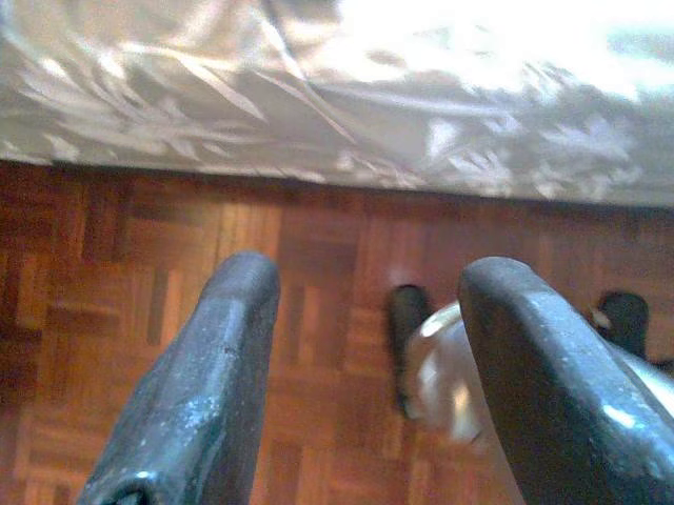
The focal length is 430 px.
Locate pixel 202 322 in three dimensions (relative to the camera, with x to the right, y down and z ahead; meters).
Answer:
(-0.023, 0.011, 0.068)

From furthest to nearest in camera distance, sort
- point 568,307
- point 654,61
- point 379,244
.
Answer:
point 379,244
point 654,61
point 568,307

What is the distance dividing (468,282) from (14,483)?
1011mm

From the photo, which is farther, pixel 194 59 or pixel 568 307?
pixel 194 59

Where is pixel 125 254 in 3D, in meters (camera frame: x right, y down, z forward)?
(-0.371, 0.003, 0.716)

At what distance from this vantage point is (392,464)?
0.713m

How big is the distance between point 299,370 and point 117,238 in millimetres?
385

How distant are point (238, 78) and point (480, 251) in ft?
1.643

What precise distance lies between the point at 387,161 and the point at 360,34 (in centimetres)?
14.7

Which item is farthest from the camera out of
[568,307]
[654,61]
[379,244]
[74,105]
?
[379,244]

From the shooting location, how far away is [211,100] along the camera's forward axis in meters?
0.307

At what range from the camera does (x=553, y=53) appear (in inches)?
10.29

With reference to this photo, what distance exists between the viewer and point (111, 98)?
313 mm

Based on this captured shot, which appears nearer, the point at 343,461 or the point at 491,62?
the point at 491,62

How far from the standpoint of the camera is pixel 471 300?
10.0 cm

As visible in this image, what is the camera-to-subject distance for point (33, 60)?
0.986 ft

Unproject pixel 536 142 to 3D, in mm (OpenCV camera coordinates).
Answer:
(153, -87, 333)

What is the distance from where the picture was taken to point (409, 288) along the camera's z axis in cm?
67.6

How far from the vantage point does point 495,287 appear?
0.285 ft

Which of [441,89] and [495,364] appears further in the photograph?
[441,89]

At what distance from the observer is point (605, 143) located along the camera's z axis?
1.057ft

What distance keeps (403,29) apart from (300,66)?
0.235 ft

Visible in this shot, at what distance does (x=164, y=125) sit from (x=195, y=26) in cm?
10.1
